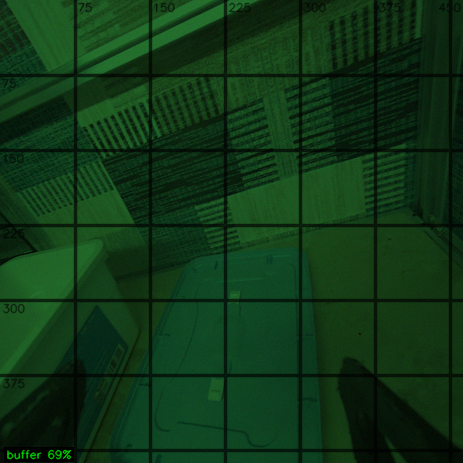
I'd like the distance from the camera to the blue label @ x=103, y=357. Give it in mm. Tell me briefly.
The distance between the lens and the blue label @ x=103, y=357 is 368 millimetres.

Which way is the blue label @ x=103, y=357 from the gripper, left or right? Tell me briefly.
Measured against the claw, the blue label @ x=103, y=357 lies left.

